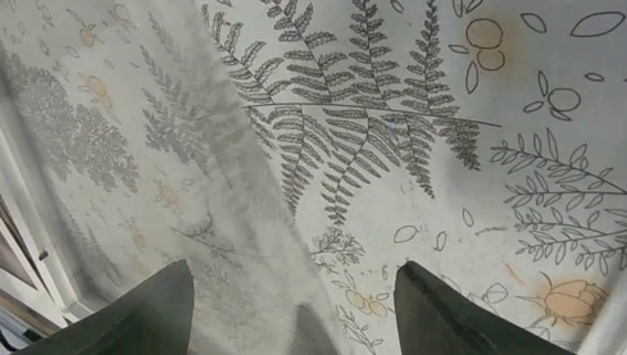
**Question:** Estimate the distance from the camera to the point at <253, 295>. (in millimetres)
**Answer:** 275 mm

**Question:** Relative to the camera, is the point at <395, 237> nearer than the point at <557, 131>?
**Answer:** no

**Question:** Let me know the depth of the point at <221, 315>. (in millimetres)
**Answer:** 311 mm

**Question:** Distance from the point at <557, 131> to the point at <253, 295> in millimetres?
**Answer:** 179 mm

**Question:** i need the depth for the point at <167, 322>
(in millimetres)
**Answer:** 117 mm

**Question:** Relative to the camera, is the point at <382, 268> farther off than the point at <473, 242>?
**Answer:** yes

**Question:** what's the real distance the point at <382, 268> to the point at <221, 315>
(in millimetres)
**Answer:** 139 mm

